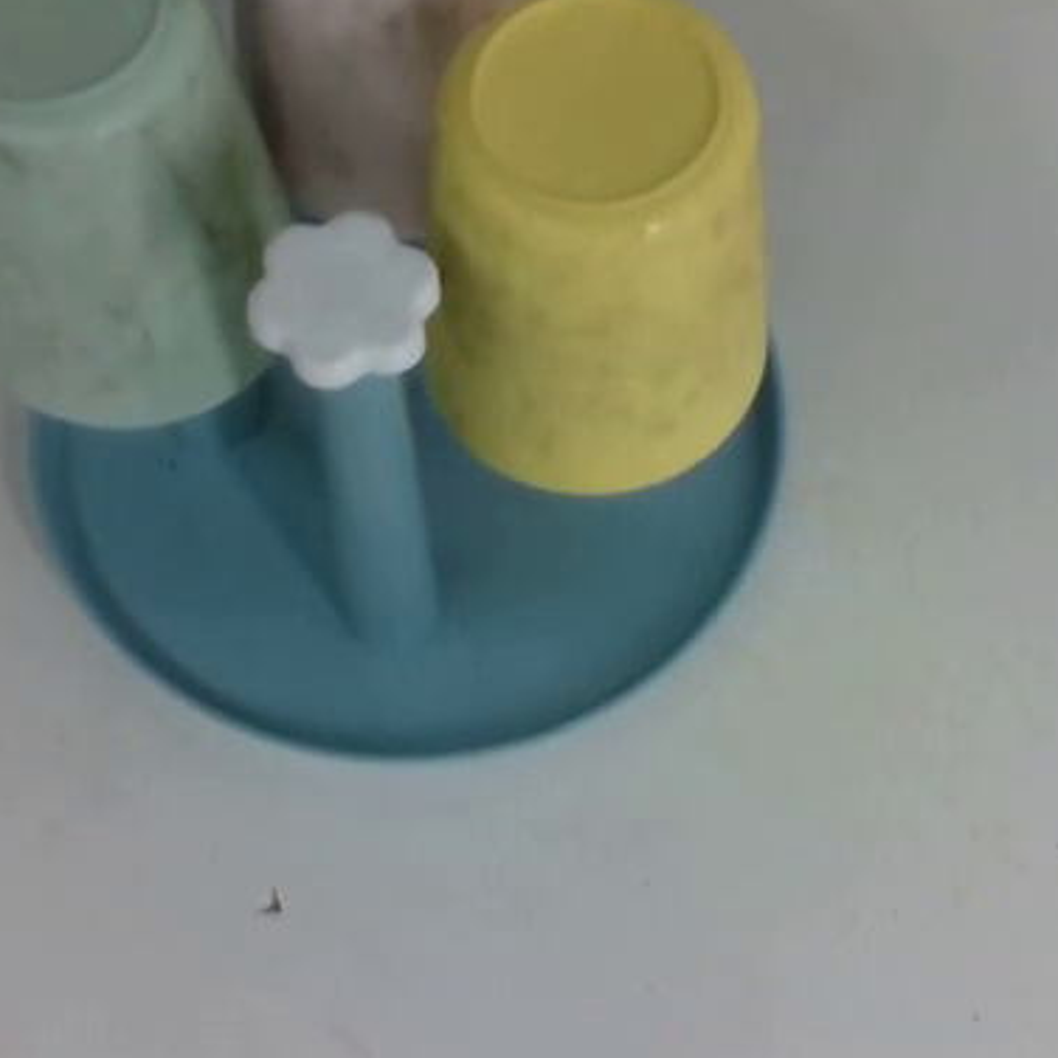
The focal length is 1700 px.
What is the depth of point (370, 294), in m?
0.292
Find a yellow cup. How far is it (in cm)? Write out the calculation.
Pixel: (595, 201)
Edges: (431, 240), (761, 240)
Size in pixels = 761 - 431 = 330 px
True size: about 6.2 cm
Distance = focal length * true size / size in pixels = 1700 * 6.2 / 330 = 31.9 cm
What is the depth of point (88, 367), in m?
0.351
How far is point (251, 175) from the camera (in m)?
0.337
